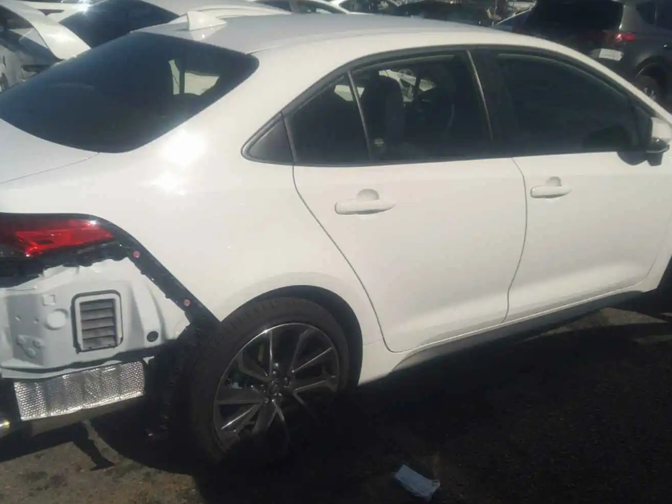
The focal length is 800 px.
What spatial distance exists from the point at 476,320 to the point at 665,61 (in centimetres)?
884

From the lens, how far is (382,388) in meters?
3.94

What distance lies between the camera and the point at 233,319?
280cm

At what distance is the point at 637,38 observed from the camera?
10.8 meters

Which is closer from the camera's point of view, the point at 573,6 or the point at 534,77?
the point at 534,77

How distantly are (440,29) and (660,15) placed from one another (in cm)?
886

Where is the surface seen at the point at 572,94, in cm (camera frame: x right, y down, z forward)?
(115, -76, 399)

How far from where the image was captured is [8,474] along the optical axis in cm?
311

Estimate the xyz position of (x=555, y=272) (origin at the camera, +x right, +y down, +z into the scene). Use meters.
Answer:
(1.04, 0.10, 3.86)

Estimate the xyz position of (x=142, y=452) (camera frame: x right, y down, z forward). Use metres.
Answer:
(-0.81, 0.84, 3.30)

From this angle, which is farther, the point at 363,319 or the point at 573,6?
the point at 573,6

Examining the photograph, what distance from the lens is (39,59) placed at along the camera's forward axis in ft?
20.2

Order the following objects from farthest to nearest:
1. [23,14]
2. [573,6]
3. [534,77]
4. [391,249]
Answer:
[573,6] > [23,14] > [534,77] > [391,249]

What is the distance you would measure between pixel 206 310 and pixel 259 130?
684 millimetres

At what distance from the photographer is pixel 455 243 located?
3.36 metres

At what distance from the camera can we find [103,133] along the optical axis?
2.88 metres

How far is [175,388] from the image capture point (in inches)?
110

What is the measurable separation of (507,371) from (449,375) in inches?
12.7

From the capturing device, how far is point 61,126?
3.00 metres

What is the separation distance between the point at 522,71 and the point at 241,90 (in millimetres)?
1447

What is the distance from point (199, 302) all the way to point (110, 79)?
119 centimetres

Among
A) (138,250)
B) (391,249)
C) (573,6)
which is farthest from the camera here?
(573,6)

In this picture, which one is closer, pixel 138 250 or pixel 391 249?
pixel 138 250
